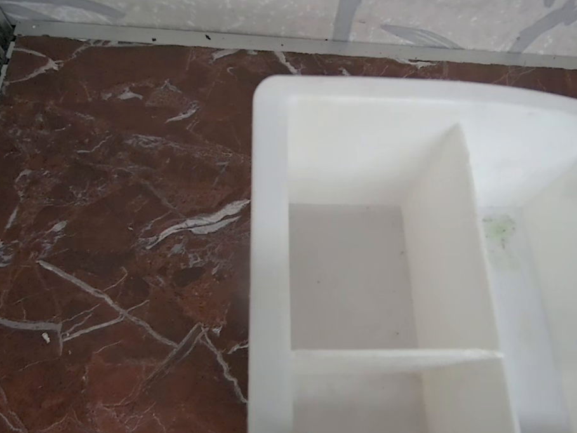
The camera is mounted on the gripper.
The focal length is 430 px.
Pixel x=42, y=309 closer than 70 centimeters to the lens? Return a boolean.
true

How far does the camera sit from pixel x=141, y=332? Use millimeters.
347

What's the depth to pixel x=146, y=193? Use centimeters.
39.2

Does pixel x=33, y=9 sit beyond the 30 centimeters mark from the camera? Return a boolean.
true

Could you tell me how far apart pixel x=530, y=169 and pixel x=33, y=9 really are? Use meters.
0.518

